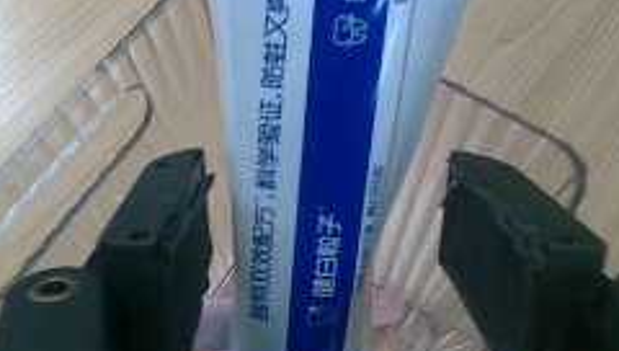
Q: Depth comparison between pixel x=566, y=14 and pixel x=388, y=264: which is farther?
A: Pixel x=566, y=14
Q: depth of pixel x=197, y=194
Write numbers in words.
A: Nine centimetres
Q: Which is farther out, pixel x=411, y=339 or pixel x=300, y=104?
A: Pixel x=411, y=339
Q: How far from the camera would you say pixel x=568, y=295 is? Write numbers in words.
A: Eight centimetres
Q: In the actual world, pixel x=388, y=264 is how far from pixel x=197, y=194? Write numbers in words.
A: Thirteen centimetres
Q: Tell me the distance from the camera to pixel x=491, y=280. Write numbers in words.
A: Nine centimetres
Q: how far away is pixel x=491, y=280 from pixel x=300, y=104
Write numbers in words.
A: Four centimetres
